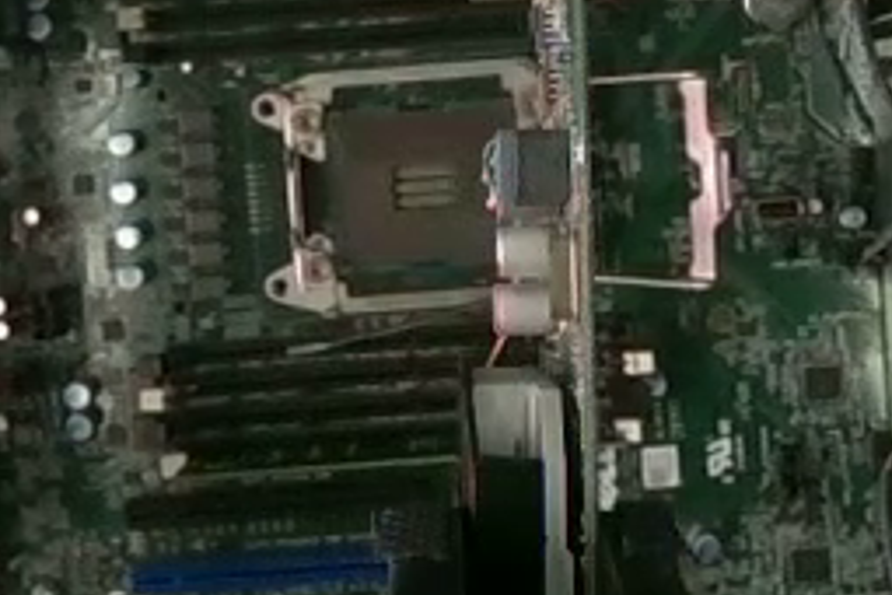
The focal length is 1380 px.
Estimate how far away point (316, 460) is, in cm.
43.2
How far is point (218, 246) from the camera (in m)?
0.427
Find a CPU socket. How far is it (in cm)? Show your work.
Position in the image: (393, 229)
Endpoints: (395, 67), (414, 311)
Span in the image = √((414 - 395)² + (311 - 67)²) = 245 px
Actual span ≈ 7.7 cm
Distance = focal length · actual span / span in the image = 1380 · 7.7 / 245 = 43.4 cm
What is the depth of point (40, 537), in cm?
43.4
